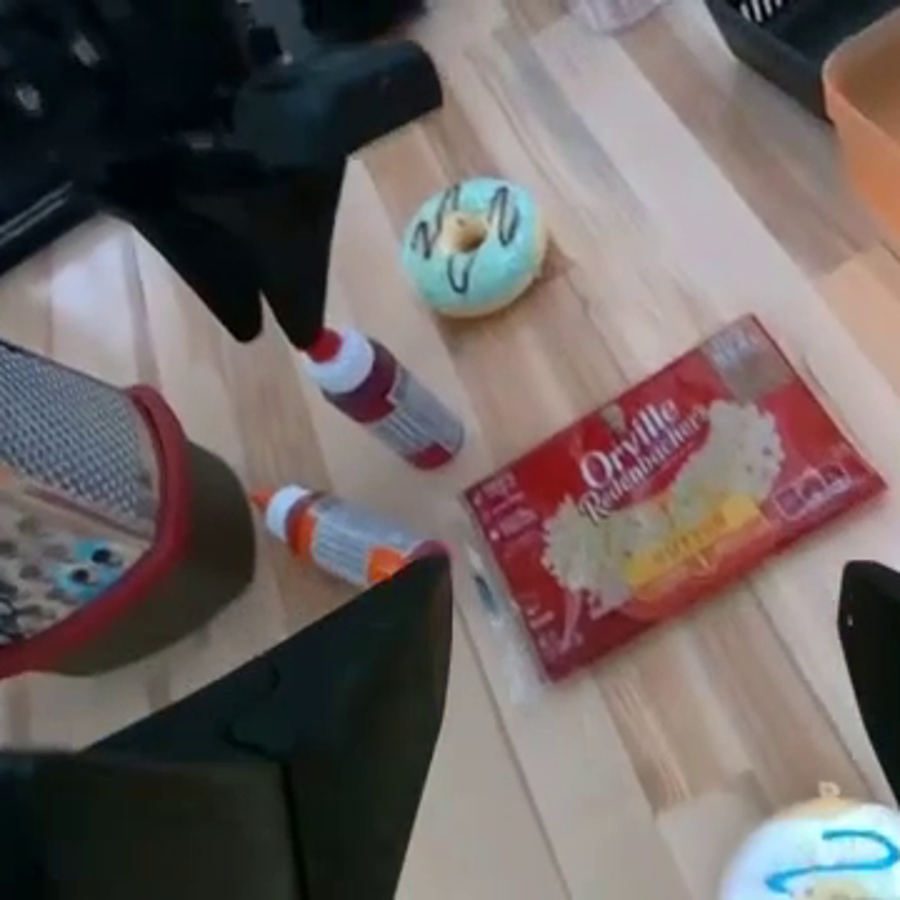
To get the popcorn packet seen at [708, 466] sliding toward the teal-iced donut, which side of it do I hit, left or right, camera view?
Right.

If the popcorn packet seen at [708, 466] and the bottle seen at [368, 386] exchange spots in this image, where does the bottle seen at [368, 386] sit relative to the popcorn packet seen at [708, 466], right or left?
Right.

